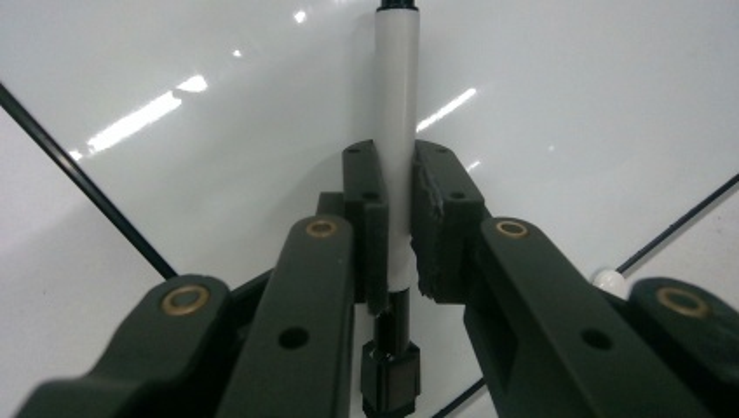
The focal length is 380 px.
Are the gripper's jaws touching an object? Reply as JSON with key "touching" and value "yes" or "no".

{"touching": "yes"}

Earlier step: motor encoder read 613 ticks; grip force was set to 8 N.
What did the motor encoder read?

613 ticks

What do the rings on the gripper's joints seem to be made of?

Brass-coloured metal

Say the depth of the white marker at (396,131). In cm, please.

9.7 centimeters

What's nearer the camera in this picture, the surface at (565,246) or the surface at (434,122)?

the surface at (434,122)

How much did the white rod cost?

Can't tell from the photo

